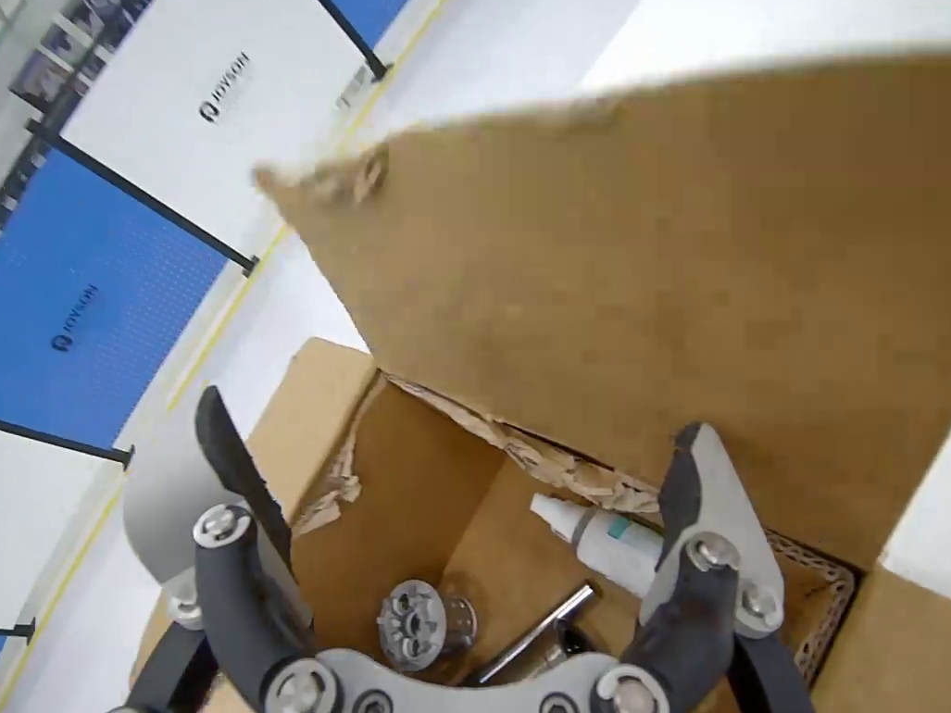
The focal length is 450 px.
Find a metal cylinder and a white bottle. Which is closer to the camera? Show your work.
Metal cylinder: pixel (422, 623), depth ~ 29.9 cm
White bottle: pixel (619, 548), depth ~ 25.7 cm
Comparison: 25.7 < 29.9
Closer: white bottle
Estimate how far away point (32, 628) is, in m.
2.645
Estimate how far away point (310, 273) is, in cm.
217.6
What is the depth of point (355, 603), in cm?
30.3
